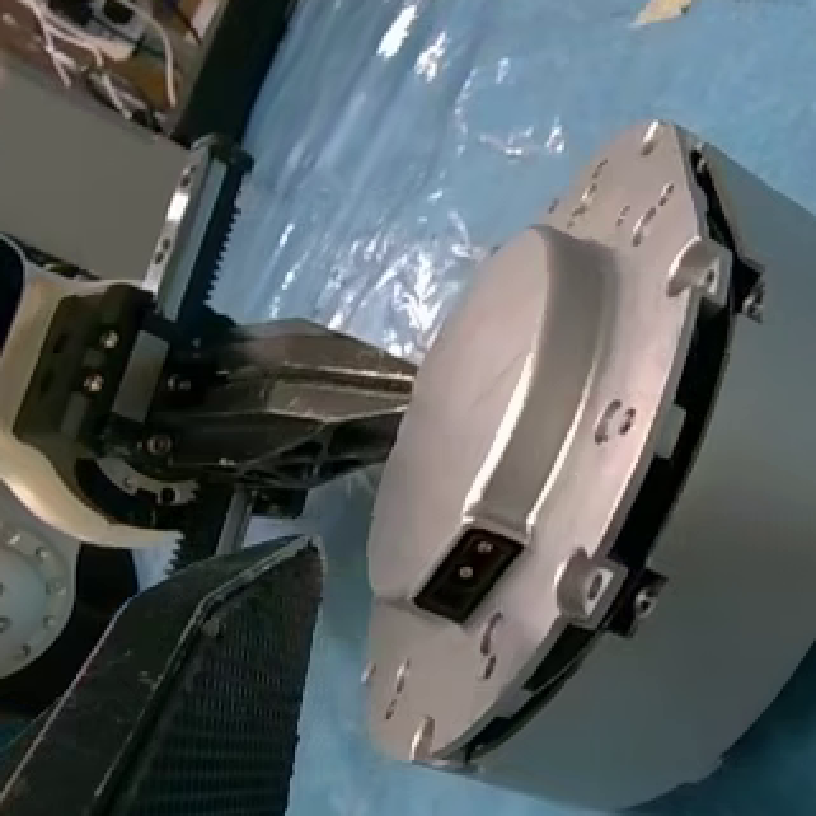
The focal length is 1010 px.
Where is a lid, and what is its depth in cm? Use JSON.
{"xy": [517, 397], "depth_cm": 11.7}
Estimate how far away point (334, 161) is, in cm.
46.0
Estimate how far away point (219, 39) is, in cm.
69.9
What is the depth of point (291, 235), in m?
0.478
